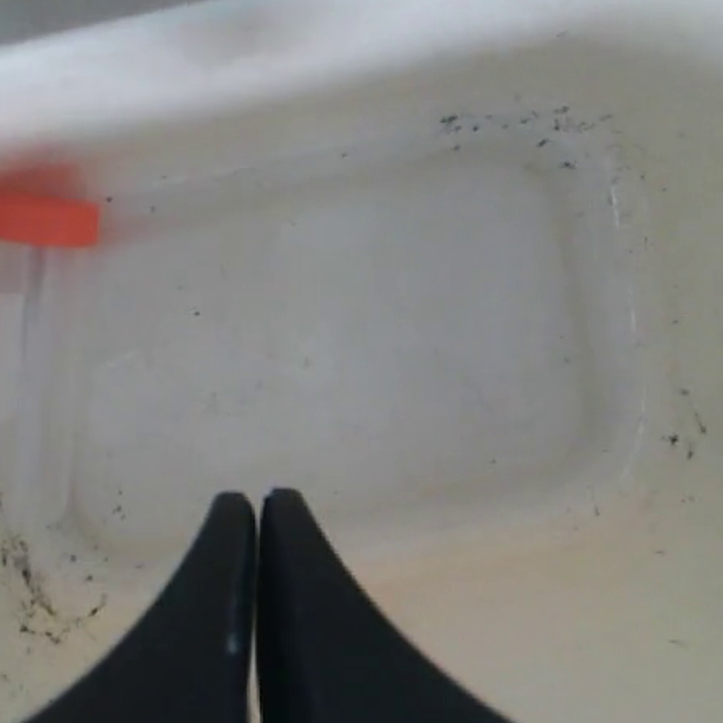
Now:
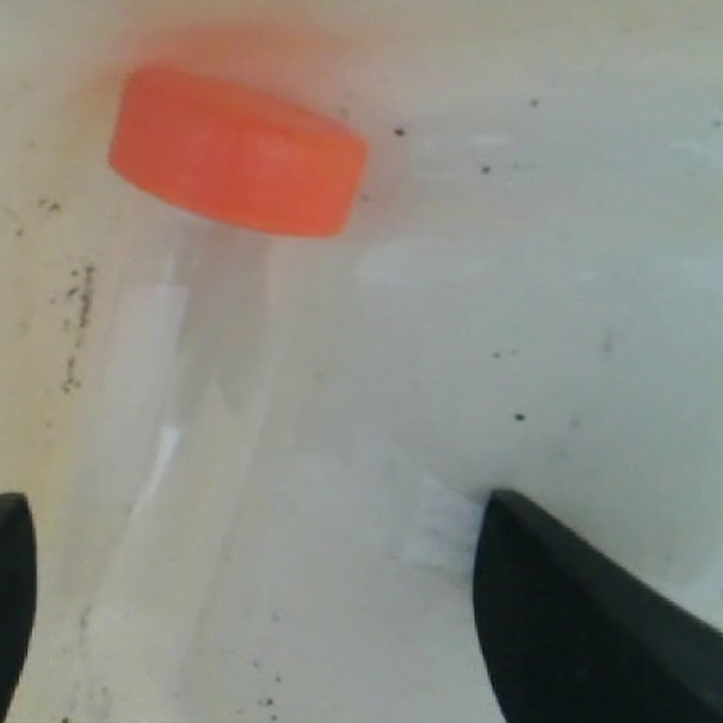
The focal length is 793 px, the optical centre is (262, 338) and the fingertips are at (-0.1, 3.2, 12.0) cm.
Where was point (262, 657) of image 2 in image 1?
[108, 482]
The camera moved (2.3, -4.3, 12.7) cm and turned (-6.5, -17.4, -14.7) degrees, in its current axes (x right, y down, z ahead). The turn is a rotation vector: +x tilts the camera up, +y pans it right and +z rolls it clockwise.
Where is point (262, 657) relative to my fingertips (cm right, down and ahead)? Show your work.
Match in image 1: (108, 482)
Lens distortion: small
Without the rotation = (108, 482) rotated by (6.5, 17.4, 14.7) degrees = (330, 377)
Disparity in y = 377 − 657 = -280 px
Pixels from centre = 377 − 338 = 39 px
Depth = (focal length × move down − pixels from centre × move ahead) / disparity = (793 × (-4.3) − 39 × 12.7) / (-280) = (-3409.9 − 495.3) / (-280) = -3905.2 / (-280) = 13.9 cm
Right of the camera = (x − centre x) × depth / focal length = (262 − 262) × 13.9 / 793 = 0.0 cm
Down from the camera = (y − centre y) × depth / focal length = (657 − 338) × 13.9 / 793 = 5.6 cm
From the fingertips = (right, down, depth) − fingertips = (0.0, 5.6, 13.9) − (-0.1, 3.2, 12.0) = (0.1, 2.4, 1.9) cm
Between the fingers? no
